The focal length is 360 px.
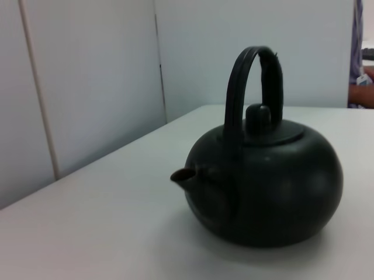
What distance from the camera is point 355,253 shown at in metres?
0.271

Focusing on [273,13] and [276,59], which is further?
[273,13]

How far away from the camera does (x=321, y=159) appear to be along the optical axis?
26.9cm

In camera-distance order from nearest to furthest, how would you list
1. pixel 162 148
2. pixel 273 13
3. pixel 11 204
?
1. pixel 11 204
2. pixel 162 148
3. pixel 273 13

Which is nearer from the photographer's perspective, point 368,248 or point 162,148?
point 368,248

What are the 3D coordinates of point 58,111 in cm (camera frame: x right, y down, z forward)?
(-17.3, -4.1, 49.5)

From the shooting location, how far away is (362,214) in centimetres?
32.3

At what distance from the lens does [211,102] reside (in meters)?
0.802

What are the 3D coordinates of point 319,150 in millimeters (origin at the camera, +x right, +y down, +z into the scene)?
(104, 7, 274)

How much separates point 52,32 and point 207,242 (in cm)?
35.0

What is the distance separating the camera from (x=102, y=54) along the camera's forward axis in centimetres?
58.7

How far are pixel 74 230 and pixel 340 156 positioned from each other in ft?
1.071

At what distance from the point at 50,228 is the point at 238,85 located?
0.755 ft

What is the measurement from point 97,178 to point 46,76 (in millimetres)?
152

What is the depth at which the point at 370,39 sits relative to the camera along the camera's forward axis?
2.087 meters

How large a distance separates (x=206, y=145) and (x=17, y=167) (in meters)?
0.267

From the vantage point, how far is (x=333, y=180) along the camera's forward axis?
0.269 metres

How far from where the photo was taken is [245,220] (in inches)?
10.19

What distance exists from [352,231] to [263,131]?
4.45 inches

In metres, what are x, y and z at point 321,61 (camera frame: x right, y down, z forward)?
(0.262, -0.153, 0.679)

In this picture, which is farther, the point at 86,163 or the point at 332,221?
the point at 86,163

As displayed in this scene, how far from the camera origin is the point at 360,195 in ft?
1.158

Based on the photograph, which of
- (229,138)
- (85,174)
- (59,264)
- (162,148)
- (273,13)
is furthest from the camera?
(273,13)
